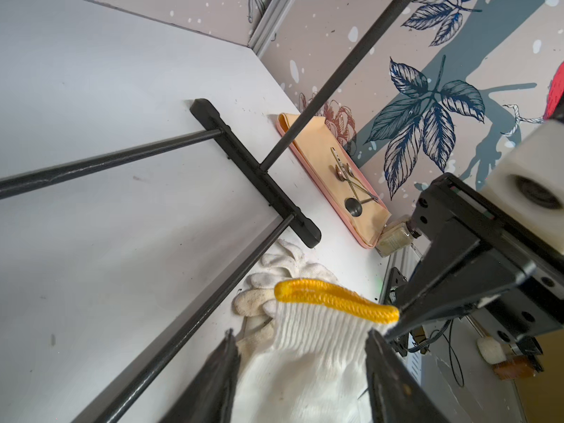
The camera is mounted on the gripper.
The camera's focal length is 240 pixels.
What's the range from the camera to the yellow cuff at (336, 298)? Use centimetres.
13.8 cm.
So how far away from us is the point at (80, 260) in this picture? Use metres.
0.228 m.
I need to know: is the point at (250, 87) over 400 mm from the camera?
Yes.
